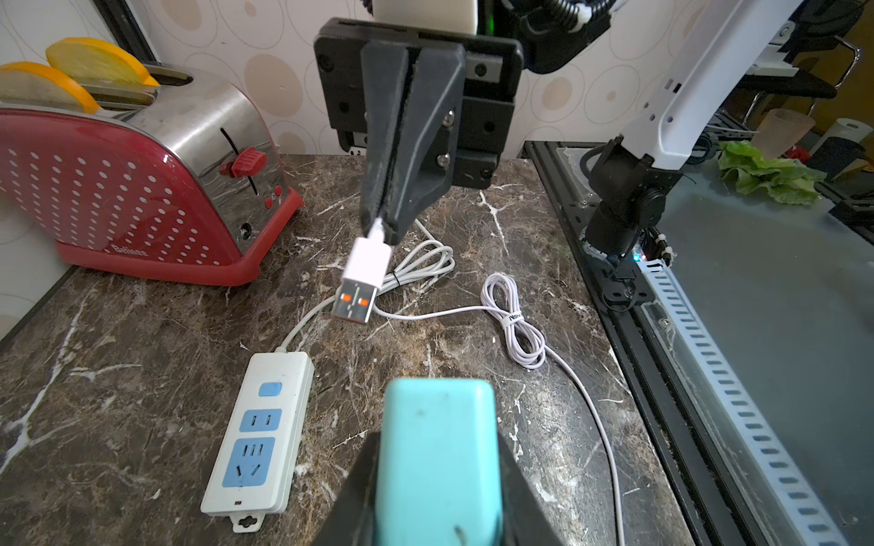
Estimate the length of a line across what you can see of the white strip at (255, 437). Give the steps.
True size ≈ 6.5 cm
Endpoints: (226, 428), (298, 451)
Size in the image = sqrt((298 - 226)^2 + (451 - 428)^2) = 76 px
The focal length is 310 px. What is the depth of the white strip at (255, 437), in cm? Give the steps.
Distance = focal length * true size / size in the image = 310 * 6.5 / 76 = 26.5 cm
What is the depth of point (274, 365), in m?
0.311
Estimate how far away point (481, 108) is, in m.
0.159
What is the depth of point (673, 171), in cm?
33.9
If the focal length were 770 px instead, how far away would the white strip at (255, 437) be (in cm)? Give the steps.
Distance = focal length * true size / size in the image = 770 * 6.5 / 76 = 65.9 cm
